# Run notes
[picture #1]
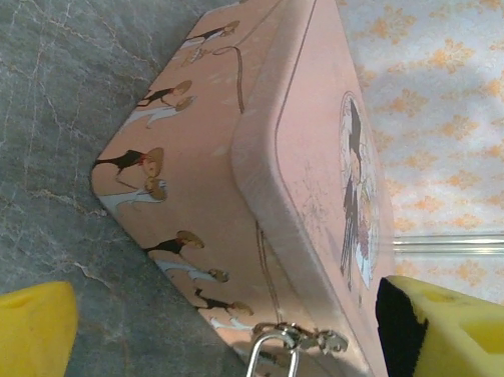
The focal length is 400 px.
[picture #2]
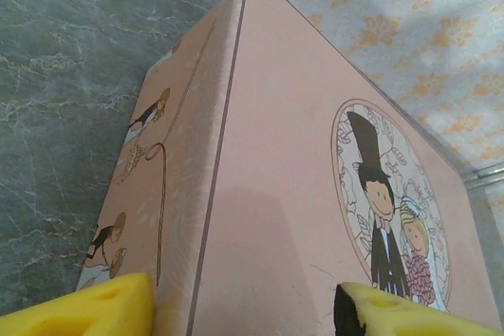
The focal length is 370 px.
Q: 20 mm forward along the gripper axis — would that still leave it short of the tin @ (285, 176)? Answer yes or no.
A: yes
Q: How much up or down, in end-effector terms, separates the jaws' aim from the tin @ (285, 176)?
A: up 13 mm
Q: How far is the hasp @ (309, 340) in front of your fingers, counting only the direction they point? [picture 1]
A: about 62 mm
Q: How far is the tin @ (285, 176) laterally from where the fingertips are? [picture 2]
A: right 13 mm
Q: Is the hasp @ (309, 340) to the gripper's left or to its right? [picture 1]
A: right
